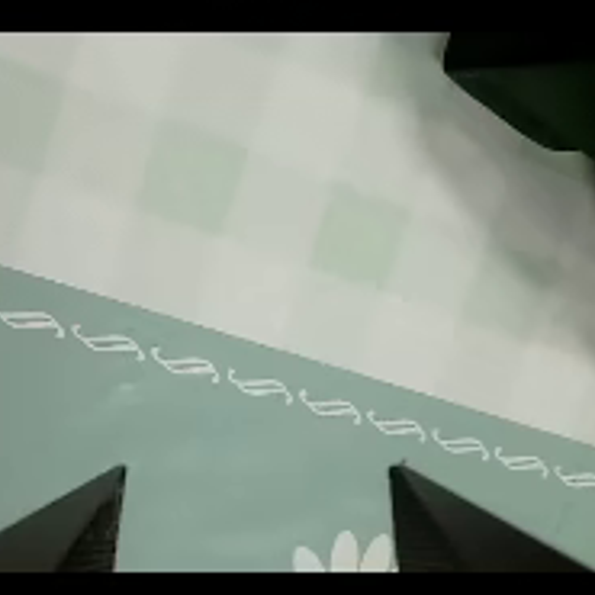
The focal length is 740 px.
I'd like the distance from the camera to the point at (94, 419). Reply in plain English.
From the lens, the point at (94, 419) is about 321 mm away.
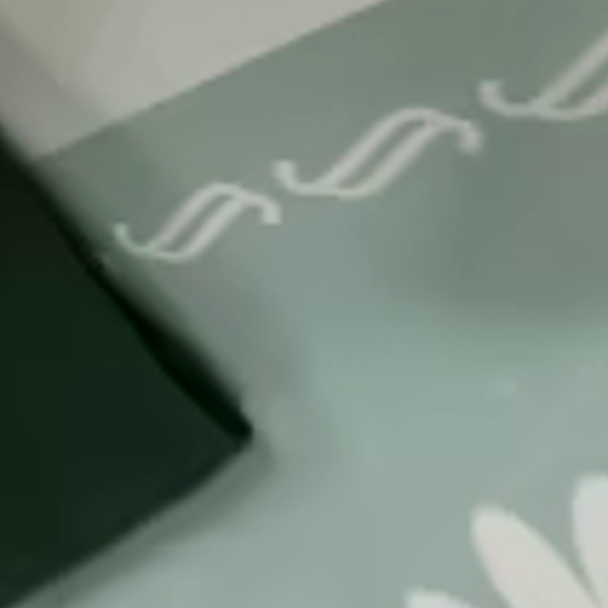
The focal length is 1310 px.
I'd like the distance from the camera to the point at (48, 478). Reply in plain English.
From the lens, the point at (48, 478) is about 250 mm away.
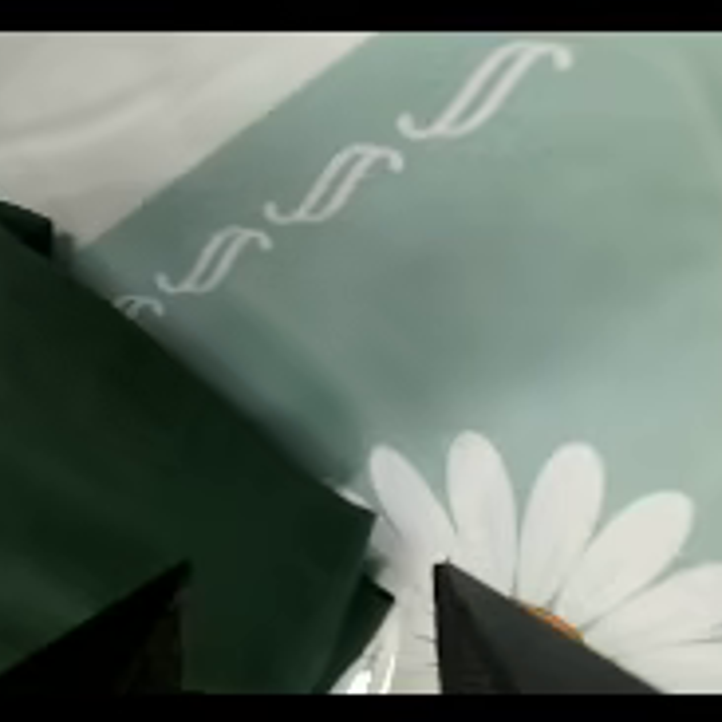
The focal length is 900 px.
I'd like the distance from the camera to the point at (641, 455). Reply in plain English.
From the lens, the point at (641, 455) is about 181 mm away.
